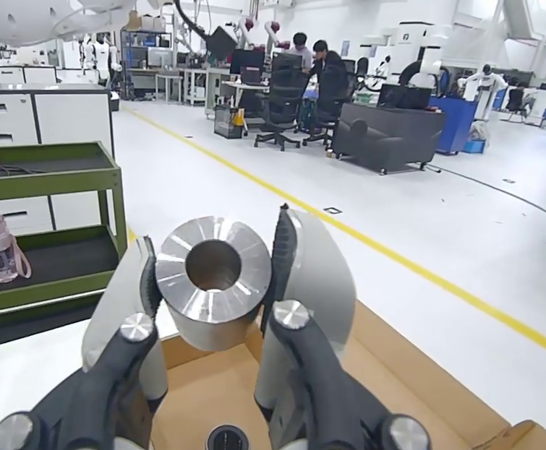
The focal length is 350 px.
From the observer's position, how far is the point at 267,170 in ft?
10.971

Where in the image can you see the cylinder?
(212, 283)

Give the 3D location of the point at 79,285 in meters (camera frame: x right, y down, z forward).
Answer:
(-0.553, 0.172, 0.917)

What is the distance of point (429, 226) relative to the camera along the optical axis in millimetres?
2579

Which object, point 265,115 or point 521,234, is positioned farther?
point 265,115

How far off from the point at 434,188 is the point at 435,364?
3.117 meters

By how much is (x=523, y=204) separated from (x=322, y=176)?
1.767 metres

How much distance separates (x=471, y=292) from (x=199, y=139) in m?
3.239

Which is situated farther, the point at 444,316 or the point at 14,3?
the point at 444,316

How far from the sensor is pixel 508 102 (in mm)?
6258

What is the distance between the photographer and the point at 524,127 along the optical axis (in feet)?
20.350

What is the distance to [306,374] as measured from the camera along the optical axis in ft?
0.251

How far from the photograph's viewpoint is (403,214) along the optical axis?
107.07 inches

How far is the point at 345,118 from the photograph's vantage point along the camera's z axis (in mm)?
3801

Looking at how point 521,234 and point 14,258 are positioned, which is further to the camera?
point 521,234

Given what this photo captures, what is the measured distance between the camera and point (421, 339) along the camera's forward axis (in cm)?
151.4

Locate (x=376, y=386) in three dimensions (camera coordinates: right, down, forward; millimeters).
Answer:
(157, 247, 534)

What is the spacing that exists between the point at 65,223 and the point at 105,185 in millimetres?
1134
